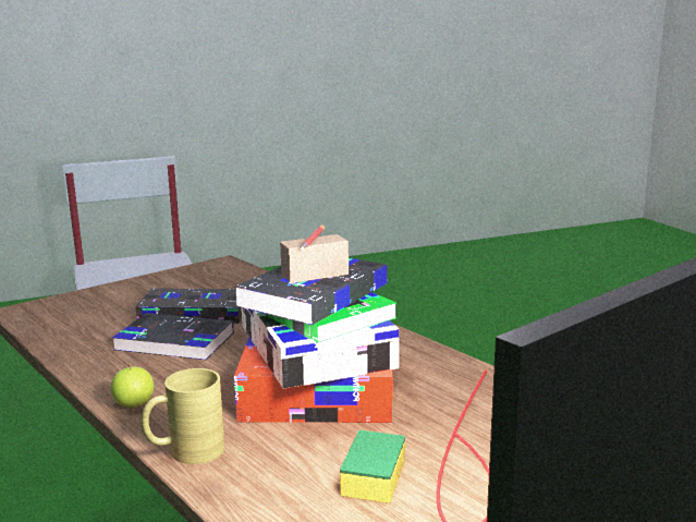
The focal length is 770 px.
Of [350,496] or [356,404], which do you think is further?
[356,404]

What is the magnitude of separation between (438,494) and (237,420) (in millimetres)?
334

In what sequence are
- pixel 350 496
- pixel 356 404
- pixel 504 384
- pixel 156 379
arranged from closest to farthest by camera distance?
pixel 504 384 < pixel 350 496 < pixel 356 404 < pixel 156 379

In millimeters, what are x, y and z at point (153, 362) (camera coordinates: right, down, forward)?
(-342, 178, 1339)

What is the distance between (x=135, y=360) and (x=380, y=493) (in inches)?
23.32

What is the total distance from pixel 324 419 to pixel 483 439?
0.759 ft

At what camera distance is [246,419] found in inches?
44.66

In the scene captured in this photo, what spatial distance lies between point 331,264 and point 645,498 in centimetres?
62.4

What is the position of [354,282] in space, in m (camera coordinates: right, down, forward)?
(0.010, 0.033, 1.139)

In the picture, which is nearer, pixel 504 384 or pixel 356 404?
pixel 504 384

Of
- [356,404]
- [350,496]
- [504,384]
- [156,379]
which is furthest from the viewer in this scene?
[156,379]

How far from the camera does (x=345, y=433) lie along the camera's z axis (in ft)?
3.622

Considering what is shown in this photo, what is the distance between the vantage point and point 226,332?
1.429 metres

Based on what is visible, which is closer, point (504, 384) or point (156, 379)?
point (504, 384)

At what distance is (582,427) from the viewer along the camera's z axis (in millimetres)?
529

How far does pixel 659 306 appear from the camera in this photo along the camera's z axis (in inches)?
22.09

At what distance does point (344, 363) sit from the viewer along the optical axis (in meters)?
1.096

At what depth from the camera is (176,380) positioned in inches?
41.56

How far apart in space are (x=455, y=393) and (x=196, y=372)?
414 mm

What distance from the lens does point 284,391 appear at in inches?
44.06

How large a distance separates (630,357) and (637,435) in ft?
0.246

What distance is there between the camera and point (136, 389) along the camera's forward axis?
3.788ft

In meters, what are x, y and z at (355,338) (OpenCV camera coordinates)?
(0.011, 0.110, 1.090)
